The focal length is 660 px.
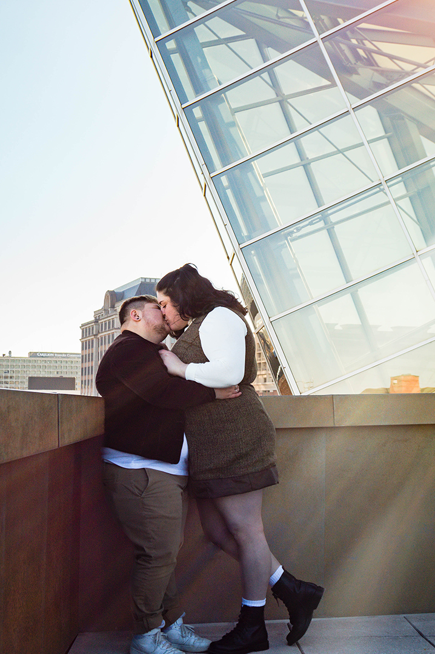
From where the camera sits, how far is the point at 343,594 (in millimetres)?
3965

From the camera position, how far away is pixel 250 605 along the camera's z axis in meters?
3.35

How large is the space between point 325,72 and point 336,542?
27.9 feet

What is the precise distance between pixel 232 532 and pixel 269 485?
0.31 m

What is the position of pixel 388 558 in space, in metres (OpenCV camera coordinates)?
(1.03, 1.40, 4.00)

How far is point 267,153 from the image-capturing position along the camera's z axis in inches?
412

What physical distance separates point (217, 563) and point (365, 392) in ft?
22.1

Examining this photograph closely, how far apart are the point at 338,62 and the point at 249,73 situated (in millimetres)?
1425

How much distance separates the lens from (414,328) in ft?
32.6

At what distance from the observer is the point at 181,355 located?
137 inches

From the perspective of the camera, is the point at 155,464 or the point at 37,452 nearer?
the point at 37,452

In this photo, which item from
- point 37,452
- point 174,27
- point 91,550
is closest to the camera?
point 37,452

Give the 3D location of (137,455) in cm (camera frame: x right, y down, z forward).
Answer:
(-39, 63, 327)

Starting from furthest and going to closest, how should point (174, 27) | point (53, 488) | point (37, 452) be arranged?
point (174, 27)
point (53, 488)
point (37, 452)

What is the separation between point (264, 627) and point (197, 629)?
542 mm

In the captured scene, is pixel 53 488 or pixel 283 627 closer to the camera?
pixel 53 488

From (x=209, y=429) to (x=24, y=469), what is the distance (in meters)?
1.14

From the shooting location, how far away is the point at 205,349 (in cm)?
338

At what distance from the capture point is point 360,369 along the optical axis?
1009 centimetres

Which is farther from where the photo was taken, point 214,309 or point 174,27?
point 174,27

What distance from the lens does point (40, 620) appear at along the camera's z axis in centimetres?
280

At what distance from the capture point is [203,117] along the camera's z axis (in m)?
10.7

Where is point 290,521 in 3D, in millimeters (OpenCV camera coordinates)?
(437, 1165, 3972)
